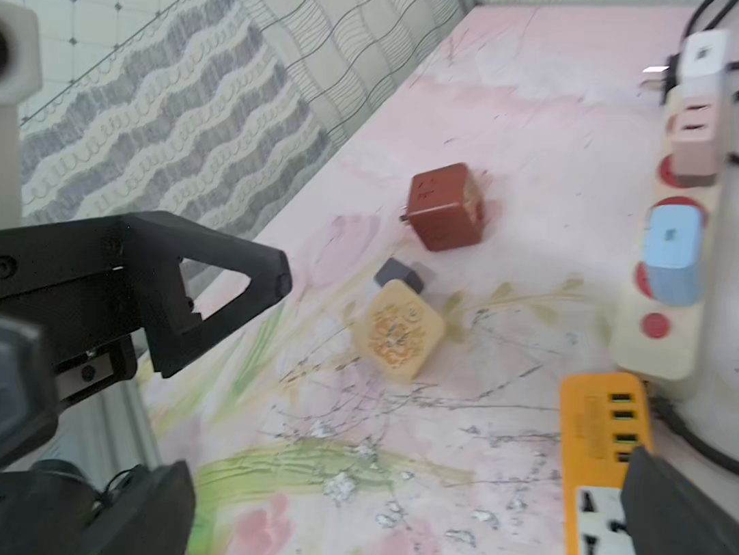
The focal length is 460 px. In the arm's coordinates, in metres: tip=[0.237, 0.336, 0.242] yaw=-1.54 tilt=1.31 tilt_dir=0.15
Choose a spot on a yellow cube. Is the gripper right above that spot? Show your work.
Yellow cube: at (397, 339)
Where the gripper would land: below the picture
Gap right in the picture ≈ -0.084 m
Gap up in the picture ≈ 0.162 m
Picture right, in the arm's axes = (cos(yaw), sin(yaw)) = (cos(-1.54), sin(-1.54)) = (0.031, -1.000)
Picture up, in the arm's axes = (-sin(yaw), cos(yaw)) = (1.000, 0.031)
Move = gap right · picture right + gap up · picture up = -0.084 · (0.031, -1.000) + 0.162 · (1.000, 0.031) = (0.159, 0.089) m
New position = tip + move = (0.237, 0.336) + (0.159, 0.089) = (0.396, 0.425) m
Length of the move = √(0.159² + 0.089²) = 0.182 m
Lined up (within 0.02 m)? 0.182 ≥ 0.02, so no
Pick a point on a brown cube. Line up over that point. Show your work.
Brown cube: at (444, 206)
Where the gripper would land: below the picture
Gap right in the picture ≈ -0.038 m
Gap up in the picture ≈ 0.277 m
Picture right, in the arm's axes = (cos(yaw), sin(yaw)) = (cos(-1.54), sin(-1.54)) = (0.031, -1.000)
Picture up, in the arm's axes = (-sin(yaw), cos(yaw)) = (1.000, 0.031)
Move = gap right · picture right + gap up · picture up = -0.038 · (0.031, -1.000) + 0.277 · (1.000, 0.031) = (0.276, 0.047) m
New position = tip + move = (0.237, 0.336) + (0.276, 0.047) = (0.513, 0.383) m
Length of the move = √(0.276² + 0.047²) = 0.280 m
Lined up already (within 0.02 m)? 0.280 ≥ 0.02, so no
